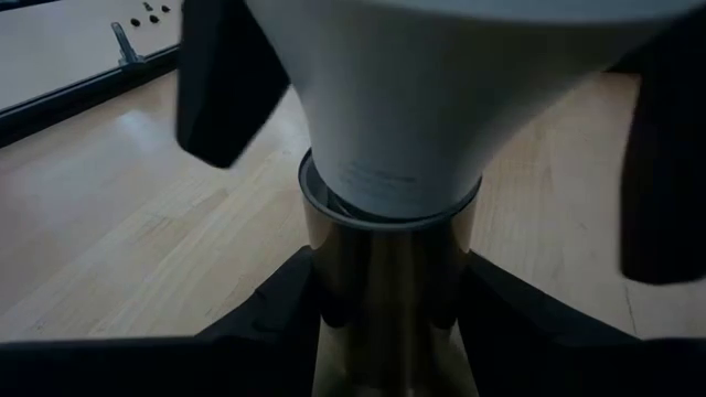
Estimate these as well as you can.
Q: Find the distance between the surface at (505, 278) and the camera.
A) 163 mm
B) 320 mm
C) 83 mm
D) 631 mm
A: C)
Q: The surface at (496, 210) or the round metallic socket near (386, 277), which one's closer?
A) the surface at (496, 210)
B) the round metallic socket near (386, 277)
A: B)
Q: Please tell me whether the surface at (74, 116) or the surface at (409, 224) is farther from the camera.
A) the surface at (74, 116)
B) the surface at (409, 224)
A: A)
